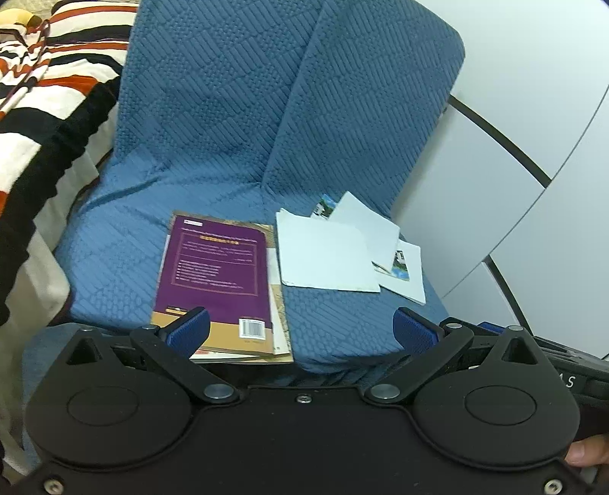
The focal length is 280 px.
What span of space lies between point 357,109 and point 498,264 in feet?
1.569

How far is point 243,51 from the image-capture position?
1.502 feet

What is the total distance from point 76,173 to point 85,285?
229 millimetres

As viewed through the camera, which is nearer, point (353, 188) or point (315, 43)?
point (315, 43)

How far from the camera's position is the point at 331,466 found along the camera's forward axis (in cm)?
3.9

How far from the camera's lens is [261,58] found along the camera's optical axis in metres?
0.473

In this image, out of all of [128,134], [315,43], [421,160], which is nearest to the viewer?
[315,43]

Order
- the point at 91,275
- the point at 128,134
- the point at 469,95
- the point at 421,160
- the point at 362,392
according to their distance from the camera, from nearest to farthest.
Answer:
the point at 362,392, the point at 91,275, the point at 128,134, the point at 469,95, the point at 421,160

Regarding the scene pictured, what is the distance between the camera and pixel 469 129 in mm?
604

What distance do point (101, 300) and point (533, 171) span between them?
84.2cm

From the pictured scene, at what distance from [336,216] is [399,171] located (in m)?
0.213

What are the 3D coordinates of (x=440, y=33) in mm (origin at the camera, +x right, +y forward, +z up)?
(309, 450, 464)

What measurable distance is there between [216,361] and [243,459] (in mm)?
320

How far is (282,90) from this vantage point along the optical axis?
52.2 cm

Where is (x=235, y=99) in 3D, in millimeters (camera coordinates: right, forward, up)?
(-138, 521, 293)

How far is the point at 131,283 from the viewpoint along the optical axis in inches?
14.63

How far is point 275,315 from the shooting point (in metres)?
0.404

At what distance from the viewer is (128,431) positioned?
4.0cm

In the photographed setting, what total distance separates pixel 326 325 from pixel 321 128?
1.303 ft

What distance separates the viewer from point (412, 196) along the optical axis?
80.2 cm

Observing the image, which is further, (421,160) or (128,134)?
(421,160)

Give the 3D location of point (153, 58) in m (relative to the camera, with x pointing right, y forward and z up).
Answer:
(-0.295, 0.419, 0.364)

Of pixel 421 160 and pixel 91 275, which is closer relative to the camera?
pixel 91 275
